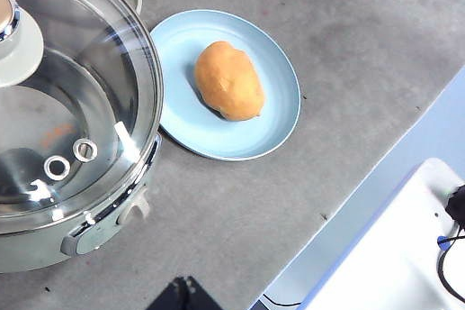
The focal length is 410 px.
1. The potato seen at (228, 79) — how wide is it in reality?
~69 millimetres.
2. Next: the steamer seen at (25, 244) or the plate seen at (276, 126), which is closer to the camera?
The steamer.
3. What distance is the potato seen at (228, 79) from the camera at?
~451 millimetres.
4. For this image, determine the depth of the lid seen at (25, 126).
~391 millimetres.
